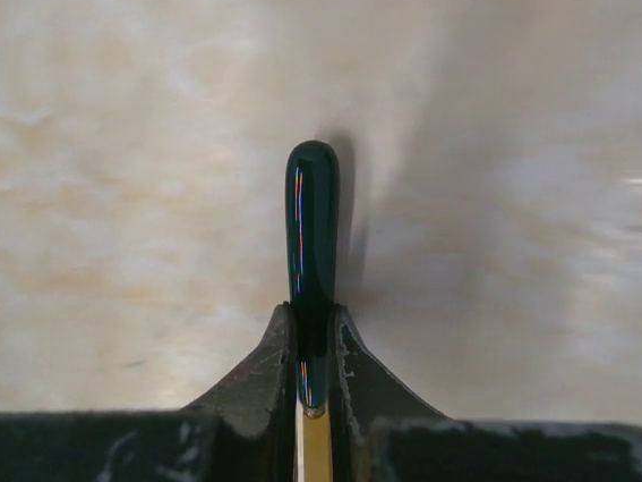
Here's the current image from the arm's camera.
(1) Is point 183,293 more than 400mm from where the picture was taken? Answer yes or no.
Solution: No
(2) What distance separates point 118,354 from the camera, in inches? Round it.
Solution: The depth is 8in.
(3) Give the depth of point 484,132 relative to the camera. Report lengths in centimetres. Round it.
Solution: 12cm or so.
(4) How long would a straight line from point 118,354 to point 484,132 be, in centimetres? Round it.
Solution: Roughly 16cm.
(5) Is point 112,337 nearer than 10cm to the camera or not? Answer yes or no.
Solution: No
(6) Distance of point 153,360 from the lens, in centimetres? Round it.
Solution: The camera is 19cm from point 153,360.
